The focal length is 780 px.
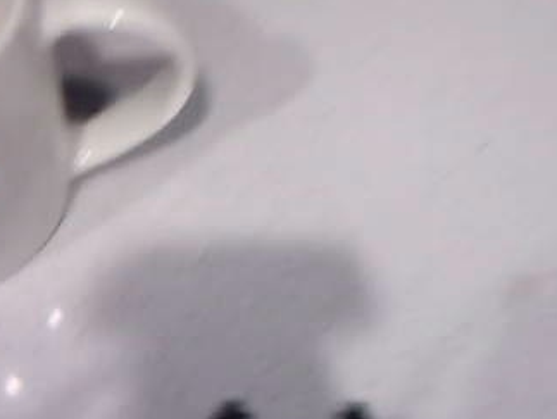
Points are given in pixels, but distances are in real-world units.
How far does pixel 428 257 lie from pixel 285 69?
94 millimetres

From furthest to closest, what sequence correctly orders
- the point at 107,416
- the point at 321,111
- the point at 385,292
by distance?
the point at 321,111, the point at 385,292, the point at 107,416

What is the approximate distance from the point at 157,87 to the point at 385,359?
112 millimetres

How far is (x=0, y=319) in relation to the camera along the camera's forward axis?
0.242m

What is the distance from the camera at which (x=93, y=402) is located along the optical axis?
0.230 metres

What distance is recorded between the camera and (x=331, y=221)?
0.865ft

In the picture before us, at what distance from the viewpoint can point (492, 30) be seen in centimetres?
31.6

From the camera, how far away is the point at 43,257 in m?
0.253

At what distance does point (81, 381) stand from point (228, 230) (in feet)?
0.203

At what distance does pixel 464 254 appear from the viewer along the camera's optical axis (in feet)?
0.849

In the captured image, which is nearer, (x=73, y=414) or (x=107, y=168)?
(x=73, y=414)

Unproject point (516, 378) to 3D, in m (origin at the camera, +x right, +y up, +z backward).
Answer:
(0.072, -0.051, -0.237)

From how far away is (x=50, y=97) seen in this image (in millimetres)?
216

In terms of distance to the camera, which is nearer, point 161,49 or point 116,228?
point 116,228

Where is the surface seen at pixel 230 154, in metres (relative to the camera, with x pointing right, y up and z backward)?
(-0.017, 0.019, -0.277)

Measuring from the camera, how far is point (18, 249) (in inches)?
9.45

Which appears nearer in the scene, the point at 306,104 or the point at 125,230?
the point at 125,230

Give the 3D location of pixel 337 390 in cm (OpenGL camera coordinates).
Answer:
(1.7, -5.2, -23.4)

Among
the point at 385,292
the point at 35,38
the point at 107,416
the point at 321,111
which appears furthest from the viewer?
the point at 321,111

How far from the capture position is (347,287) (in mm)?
251

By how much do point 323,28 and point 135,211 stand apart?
0.357ft

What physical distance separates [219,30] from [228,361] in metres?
0.135

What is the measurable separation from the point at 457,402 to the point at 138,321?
0.097 m
